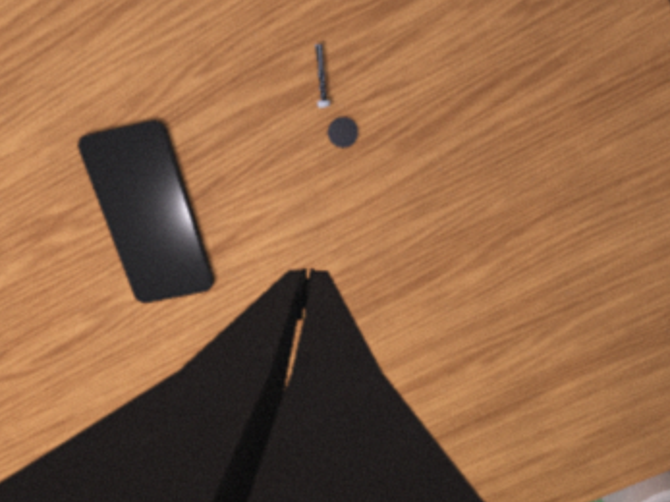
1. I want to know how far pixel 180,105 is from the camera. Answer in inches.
Approximately 14.9 inches
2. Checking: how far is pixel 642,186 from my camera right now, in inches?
Approximately 15.4 inches
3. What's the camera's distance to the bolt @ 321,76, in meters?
Approximately 0.363 meters
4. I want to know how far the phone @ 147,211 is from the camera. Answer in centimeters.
Approximately 39.9 centimeters
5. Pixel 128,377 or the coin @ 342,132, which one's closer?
The coin @ 342,132
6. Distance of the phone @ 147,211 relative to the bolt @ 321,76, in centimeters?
Approximately 17.2 centimeters
